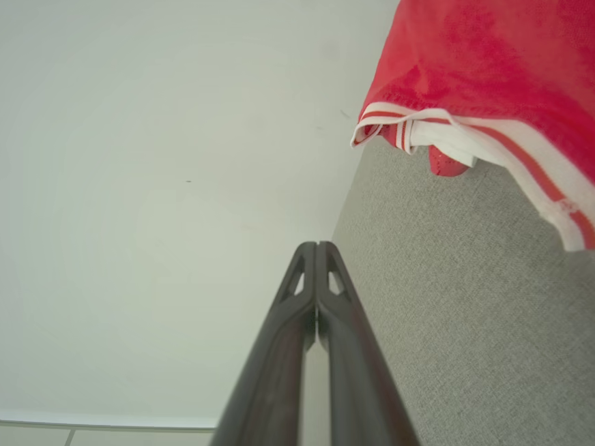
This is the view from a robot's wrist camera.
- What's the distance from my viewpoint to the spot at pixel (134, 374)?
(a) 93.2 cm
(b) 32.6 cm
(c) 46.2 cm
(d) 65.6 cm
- (a)
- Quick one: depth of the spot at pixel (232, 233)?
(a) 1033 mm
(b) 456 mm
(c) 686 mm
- (c)
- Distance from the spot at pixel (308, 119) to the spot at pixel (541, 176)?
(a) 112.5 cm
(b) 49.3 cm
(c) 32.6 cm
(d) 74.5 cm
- (b)
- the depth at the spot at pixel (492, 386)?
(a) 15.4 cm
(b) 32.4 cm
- (a)
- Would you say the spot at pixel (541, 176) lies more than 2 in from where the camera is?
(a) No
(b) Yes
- (b)
